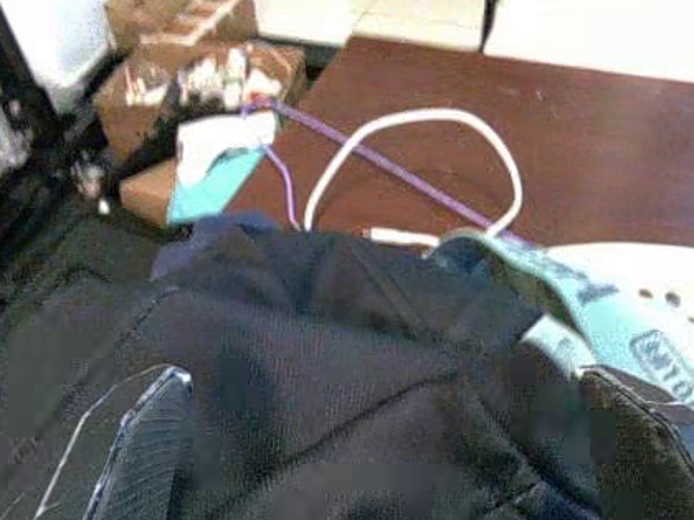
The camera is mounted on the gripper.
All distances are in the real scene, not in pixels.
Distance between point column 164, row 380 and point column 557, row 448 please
Close to 8.3 centimetres.
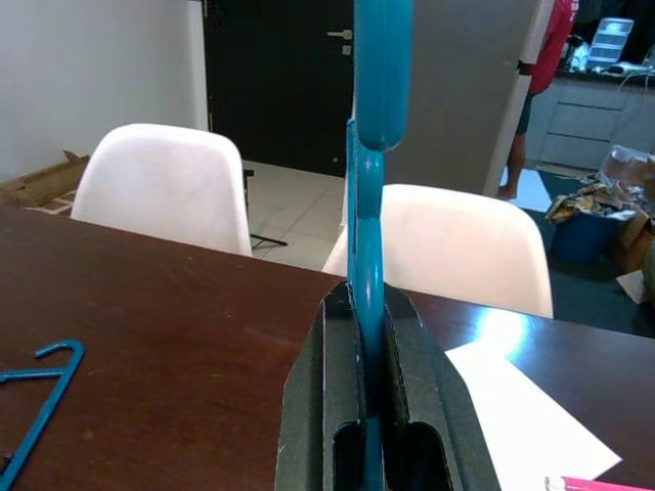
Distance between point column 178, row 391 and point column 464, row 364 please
Close to 23.7 centimetres.
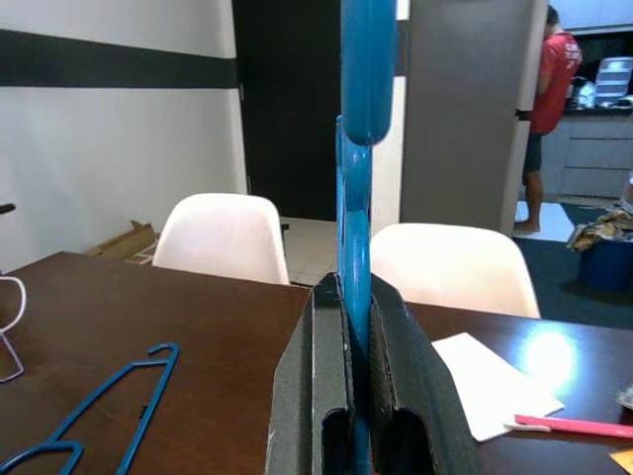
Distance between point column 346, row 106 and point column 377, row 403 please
Close to 5.5 centimetres.
